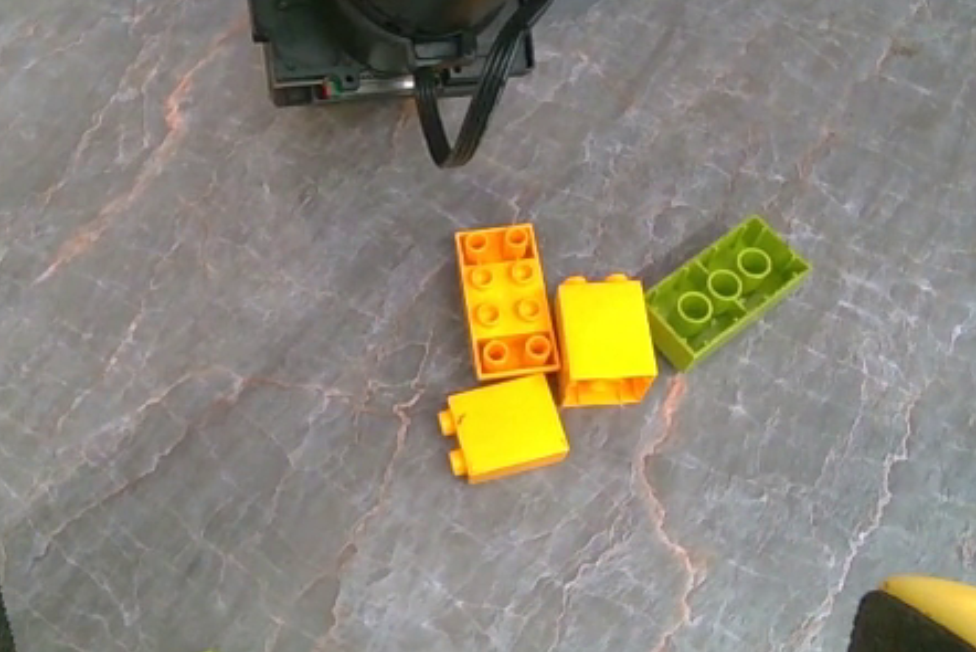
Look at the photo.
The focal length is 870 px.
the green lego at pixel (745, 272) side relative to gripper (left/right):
right
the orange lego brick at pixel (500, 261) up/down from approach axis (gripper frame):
down 7.2 cm
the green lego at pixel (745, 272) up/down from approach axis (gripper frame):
down 6.9 cm
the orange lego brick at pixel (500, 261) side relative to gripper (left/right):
right
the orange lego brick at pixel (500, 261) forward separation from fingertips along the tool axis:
25.7 cm
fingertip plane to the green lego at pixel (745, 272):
24.2 cm
